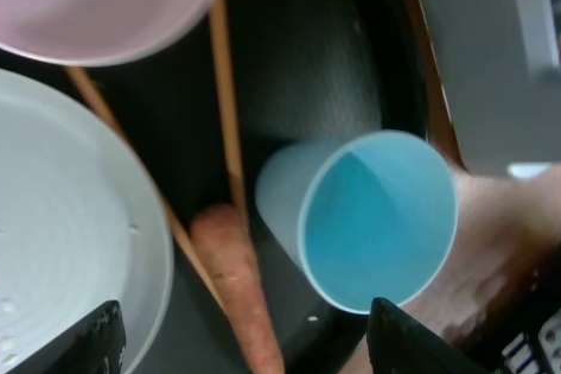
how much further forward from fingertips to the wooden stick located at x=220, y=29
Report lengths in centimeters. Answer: 14.8 cm.
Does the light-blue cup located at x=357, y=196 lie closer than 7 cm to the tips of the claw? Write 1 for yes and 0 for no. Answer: 0
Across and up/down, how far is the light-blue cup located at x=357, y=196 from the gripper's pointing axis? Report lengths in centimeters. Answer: Right: 6.1 cm, then down: 2.9 cm.
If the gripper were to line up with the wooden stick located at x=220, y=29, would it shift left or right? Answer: Left.
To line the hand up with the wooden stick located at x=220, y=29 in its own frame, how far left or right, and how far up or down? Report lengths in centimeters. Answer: Left: 1.5 cm, then up: 5.6 cm.
